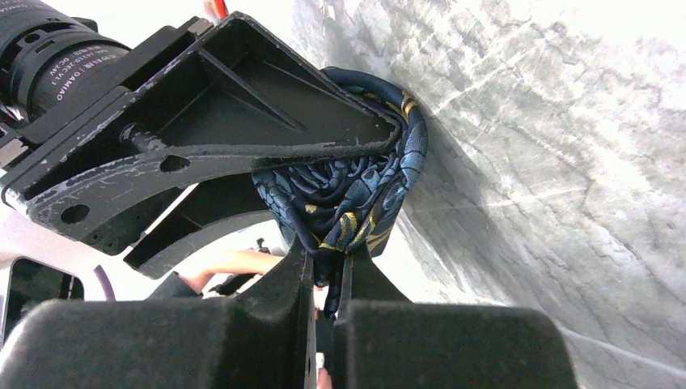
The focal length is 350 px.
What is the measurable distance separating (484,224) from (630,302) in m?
0.046

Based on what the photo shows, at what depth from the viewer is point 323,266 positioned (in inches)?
3.90

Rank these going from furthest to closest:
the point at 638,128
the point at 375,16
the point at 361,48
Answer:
1. the point at 361,48
2. the point at 375,16
3. the point at 638,128

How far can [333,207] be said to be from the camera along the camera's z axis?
4.82 inches

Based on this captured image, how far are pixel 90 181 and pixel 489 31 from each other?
12.0 cm

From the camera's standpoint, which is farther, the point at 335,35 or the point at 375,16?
the point at 335,35

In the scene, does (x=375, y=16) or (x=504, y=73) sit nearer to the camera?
(x=504, y=73)

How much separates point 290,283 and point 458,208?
7.1cm

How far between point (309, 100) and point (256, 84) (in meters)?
0.023

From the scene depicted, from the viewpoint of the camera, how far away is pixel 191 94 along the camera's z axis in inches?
5.25

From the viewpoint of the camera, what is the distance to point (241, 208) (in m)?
0.165

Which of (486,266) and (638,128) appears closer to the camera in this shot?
(638,128)

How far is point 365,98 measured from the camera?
135 millimetres

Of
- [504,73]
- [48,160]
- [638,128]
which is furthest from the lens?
[48,160]

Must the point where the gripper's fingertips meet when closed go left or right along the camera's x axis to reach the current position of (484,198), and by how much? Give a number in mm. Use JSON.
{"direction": "right", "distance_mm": 49}

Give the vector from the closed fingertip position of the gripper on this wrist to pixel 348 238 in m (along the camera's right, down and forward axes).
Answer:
(0.005, -0.004, -0.040)

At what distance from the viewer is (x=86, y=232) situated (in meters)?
0.118

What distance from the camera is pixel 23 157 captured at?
0.357 feet

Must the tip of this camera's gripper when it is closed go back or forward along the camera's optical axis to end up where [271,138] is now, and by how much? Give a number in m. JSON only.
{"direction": "back", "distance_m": 0.023}

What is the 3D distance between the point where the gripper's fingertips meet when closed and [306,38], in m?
0.129

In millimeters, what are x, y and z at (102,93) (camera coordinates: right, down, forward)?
(-86, -35, 122)

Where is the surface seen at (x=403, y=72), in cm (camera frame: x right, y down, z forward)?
(1.9, -4.3, 12.6)

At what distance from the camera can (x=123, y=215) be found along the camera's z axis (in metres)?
0.145

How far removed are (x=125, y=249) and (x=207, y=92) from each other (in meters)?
0.083

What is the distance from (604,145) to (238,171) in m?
0.108

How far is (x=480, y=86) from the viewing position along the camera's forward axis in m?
0.093

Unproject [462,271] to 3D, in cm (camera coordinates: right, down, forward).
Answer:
(4.7, 3.3, 14.7)
